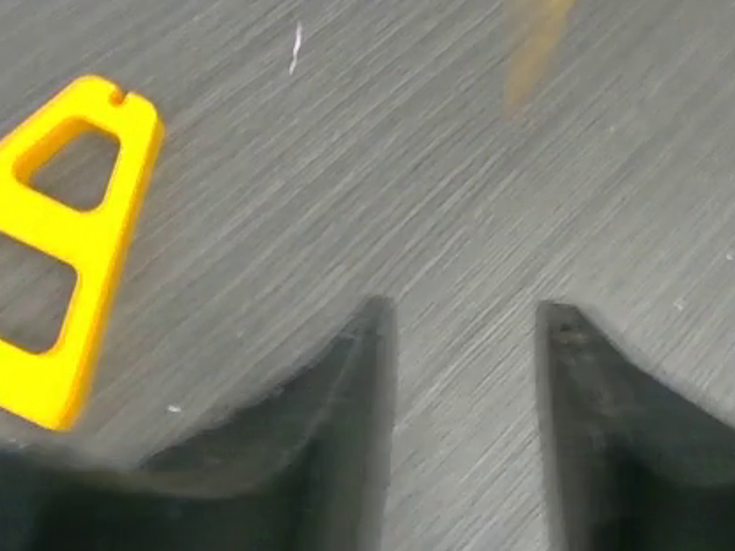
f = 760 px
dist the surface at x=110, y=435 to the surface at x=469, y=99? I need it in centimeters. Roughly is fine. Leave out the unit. 20
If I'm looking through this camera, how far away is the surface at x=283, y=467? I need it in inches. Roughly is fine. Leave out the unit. 3
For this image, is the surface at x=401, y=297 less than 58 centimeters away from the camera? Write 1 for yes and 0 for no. 1
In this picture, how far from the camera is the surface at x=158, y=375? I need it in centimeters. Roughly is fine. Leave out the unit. 31
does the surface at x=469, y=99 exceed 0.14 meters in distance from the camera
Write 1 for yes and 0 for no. 1
